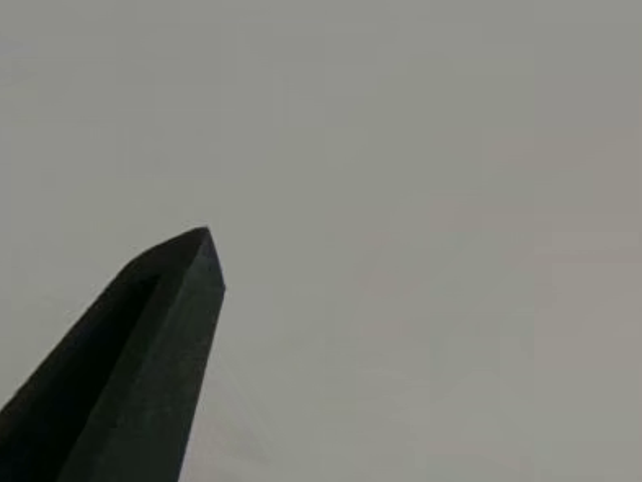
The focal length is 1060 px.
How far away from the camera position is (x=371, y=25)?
337mm

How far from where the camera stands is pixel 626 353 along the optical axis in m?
0.28

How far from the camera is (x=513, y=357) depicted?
0.947ft

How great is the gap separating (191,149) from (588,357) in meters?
0.14

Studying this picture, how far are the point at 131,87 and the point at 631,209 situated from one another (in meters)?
0.16

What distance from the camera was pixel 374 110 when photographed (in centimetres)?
32.6

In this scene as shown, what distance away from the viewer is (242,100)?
33.9 cm

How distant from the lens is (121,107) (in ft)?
1.14

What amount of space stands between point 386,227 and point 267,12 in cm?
8.5

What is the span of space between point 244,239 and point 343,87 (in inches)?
2.20

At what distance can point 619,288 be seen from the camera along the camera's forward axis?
0.943ft

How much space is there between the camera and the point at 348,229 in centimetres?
31.5

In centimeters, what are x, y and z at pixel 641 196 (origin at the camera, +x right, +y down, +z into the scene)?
(9.2, -1.3, 29.5)

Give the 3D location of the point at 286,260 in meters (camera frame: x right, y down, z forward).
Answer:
(-0.008, 0.006, 0.316)

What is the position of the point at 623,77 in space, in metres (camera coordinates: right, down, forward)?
(0.091, -0.050, 0.310)

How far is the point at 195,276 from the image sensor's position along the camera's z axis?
11.7 centimetres
